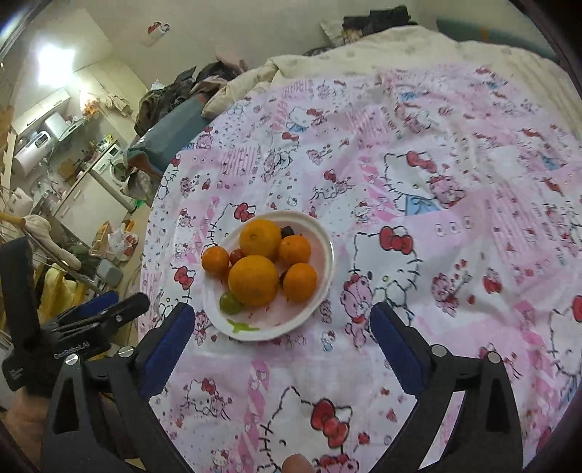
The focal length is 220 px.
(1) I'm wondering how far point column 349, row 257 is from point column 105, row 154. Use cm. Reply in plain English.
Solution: distance from point column 105, row 154 to point column 349, row 257 is roughly 300.8 centimeters
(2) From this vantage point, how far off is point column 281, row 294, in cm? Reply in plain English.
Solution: The distance between the lens and point column 281, row 294 is 29.0 centimeters.
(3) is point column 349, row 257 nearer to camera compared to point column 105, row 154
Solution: yes
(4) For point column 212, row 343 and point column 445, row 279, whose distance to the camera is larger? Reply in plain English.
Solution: Of point column 212, row 343 and point column 445, row 279, the one farther from the camera is point column 212, row 343.
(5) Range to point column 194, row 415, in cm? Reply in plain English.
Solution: Point column 194, row 415 is at a depth of 21.4 centimeters.
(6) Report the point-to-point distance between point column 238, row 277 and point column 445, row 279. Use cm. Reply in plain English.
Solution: A straight line from point column 238, row 277 to point column 445, row 279 would be 24.3 centimeters long.
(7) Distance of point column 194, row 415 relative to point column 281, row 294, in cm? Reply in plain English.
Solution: The 3D distance between point column 281, row 294 and point column 194, row 415 comes to 21.2 centimeters.
